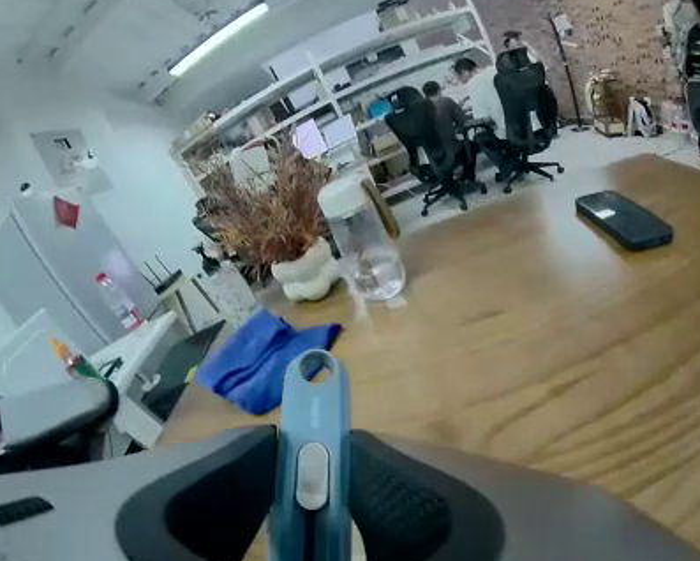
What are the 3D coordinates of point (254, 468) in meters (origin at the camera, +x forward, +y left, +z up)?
(0.079, 0.033, -0.067)

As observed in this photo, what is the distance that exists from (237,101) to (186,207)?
5.756 feet

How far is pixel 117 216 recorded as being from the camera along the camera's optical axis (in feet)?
5.491

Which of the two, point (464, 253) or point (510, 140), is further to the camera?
point (510, 140)

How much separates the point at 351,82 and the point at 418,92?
4.777 feet

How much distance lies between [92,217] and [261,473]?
5.920 feet

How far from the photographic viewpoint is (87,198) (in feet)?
3.602

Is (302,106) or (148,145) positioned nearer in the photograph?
(148,145)

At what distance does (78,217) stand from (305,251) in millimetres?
1528

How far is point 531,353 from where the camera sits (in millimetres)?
211

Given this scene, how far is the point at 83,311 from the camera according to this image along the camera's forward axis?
2.855 feet

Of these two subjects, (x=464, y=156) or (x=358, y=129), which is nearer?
(x=464, y=156)

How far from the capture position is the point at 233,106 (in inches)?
124.24

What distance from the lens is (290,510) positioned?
8.2 cm

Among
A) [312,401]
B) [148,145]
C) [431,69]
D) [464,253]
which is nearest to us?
[312,401]

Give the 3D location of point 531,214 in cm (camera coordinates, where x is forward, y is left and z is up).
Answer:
(39.3, -29.5, 10.9)

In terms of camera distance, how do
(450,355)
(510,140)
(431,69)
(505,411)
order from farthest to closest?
(431,69)
(510,140)
(450,355)
(505,411)

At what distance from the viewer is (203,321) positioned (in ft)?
6.366

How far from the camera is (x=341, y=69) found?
2913mm

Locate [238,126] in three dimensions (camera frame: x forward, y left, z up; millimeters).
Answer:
(3114, 1428, 2082)

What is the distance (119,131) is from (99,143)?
401 mm

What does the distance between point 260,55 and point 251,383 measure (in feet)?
13.536

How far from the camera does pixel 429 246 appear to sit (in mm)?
446
